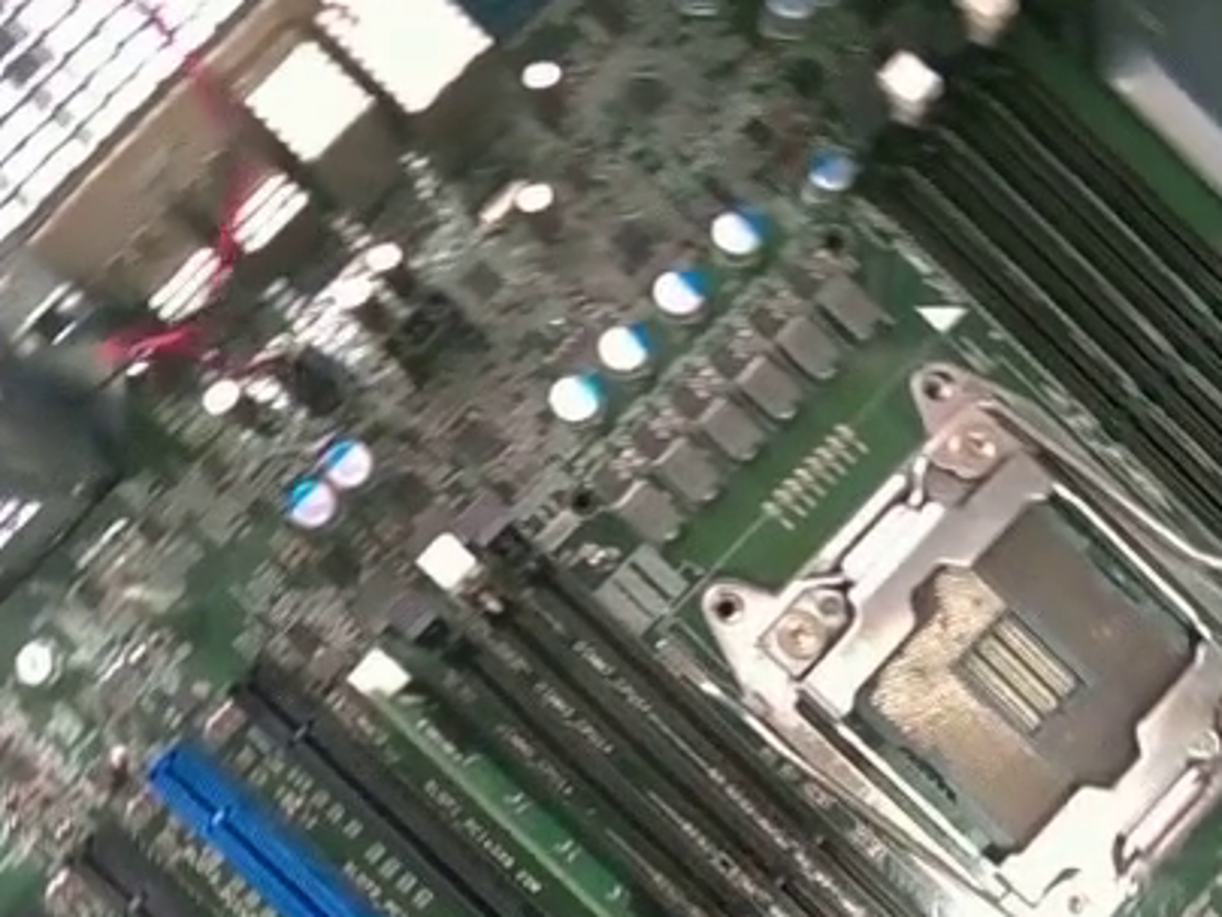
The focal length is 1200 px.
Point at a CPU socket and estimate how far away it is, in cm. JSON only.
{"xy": [1026, 670], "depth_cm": 21.9}
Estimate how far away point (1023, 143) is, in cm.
21.9
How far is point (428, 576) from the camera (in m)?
0.209
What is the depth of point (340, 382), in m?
0.217
